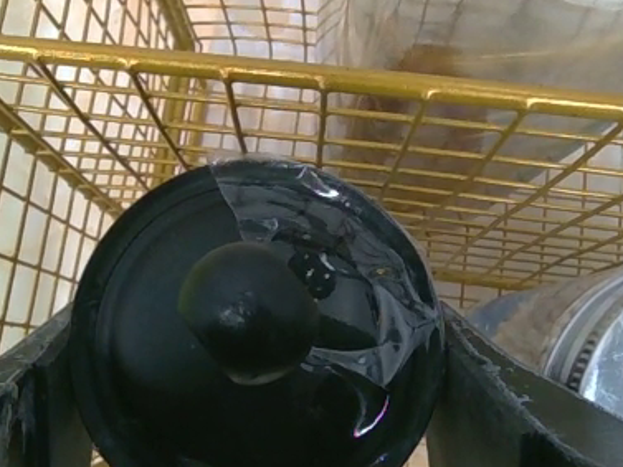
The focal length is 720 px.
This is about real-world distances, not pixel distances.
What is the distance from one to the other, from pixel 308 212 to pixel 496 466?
45 mm

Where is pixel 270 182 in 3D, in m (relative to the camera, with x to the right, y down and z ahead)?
(-0.007, -0.008, 0.113)

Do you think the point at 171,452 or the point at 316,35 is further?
the point at 316,35

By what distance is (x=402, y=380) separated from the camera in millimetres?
110

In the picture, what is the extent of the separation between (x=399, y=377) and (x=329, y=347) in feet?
0.038

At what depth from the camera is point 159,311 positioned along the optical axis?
0.355 feet

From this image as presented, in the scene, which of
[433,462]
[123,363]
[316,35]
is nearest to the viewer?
[123,363]

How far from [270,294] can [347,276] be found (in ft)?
0.063

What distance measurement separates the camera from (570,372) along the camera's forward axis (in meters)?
0.104

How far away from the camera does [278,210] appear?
111 mm

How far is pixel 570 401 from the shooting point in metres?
0.094

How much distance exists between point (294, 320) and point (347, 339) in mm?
16

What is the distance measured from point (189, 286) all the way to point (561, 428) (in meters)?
0.049

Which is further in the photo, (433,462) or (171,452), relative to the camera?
(433,462)

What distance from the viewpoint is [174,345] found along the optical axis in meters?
0.107

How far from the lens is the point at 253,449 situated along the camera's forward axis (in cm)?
10.8

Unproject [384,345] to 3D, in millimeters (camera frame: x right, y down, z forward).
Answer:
(11, 17, 109)

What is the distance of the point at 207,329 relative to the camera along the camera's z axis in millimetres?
94

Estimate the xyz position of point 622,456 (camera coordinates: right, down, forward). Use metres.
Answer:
(0.031, 0.023, 0.074)

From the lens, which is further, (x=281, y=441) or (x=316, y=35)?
(x=316, y=35)

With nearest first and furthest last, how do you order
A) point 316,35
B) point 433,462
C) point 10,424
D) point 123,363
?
point 10,424
point 123,363
point 433,462
point 316,35

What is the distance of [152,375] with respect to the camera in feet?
0.352
